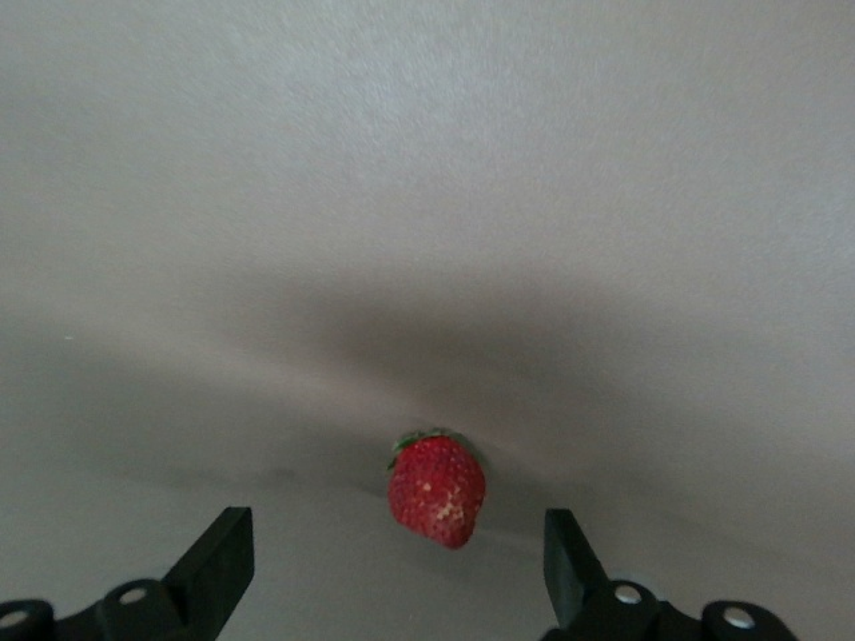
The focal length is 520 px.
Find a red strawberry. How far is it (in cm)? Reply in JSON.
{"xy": [437, 484], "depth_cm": 15.4}
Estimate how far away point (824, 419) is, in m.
0.171
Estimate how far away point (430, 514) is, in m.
0.152
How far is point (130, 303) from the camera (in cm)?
16.7
